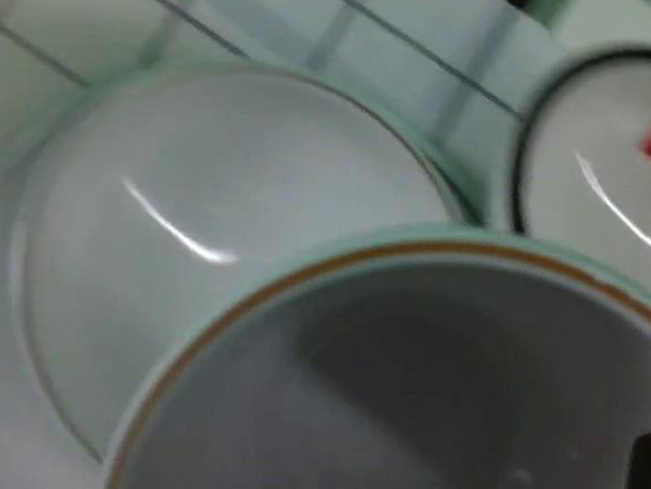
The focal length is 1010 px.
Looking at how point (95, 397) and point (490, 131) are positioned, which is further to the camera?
point (490, 131)

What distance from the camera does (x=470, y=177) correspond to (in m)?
0.32

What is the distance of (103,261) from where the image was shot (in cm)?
29.3

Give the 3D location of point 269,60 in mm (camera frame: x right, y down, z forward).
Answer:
(-18, -59, 325)

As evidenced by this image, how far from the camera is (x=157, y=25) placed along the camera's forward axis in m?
0.33

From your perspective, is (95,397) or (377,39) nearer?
(95,397)

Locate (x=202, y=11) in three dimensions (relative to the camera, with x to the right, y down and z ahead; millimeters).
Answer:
(-39, -74, 327)

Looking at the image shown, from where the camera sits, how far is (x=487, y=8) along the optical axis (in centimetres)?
33.8

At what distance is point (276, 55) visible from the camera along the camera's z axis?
32.6 cm

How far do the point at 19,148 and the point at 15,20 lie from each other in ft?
0.14

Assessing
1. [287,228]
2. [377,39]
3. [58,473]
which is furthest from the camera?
[377,39]

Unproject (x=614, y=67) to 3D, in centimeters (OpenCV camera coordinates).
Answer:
(8.6, -5.2, 30.0)

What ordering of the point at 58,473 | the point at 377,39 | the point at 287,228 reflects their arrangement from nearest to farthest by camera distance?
1. the point at 58,473
2. the point at 287,228
3. the point at 377,39

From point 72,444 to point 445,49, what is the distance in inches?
6.68

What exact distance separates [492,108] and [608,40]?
0.05 m

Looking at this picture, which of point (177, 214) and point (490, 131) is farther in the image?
point (490, 131)

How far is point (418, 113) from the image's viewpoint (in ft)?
1.07

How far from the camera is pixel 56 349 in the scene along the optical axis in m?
0.29

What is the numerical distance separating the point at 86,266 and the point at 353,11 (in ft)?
0.39

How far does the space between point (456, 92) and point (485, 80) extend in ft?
0.04

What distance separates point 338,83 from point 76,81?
0.267 feet

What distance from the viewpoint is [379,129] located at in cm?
30.5

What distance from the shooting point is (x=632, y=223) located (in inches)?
12.15
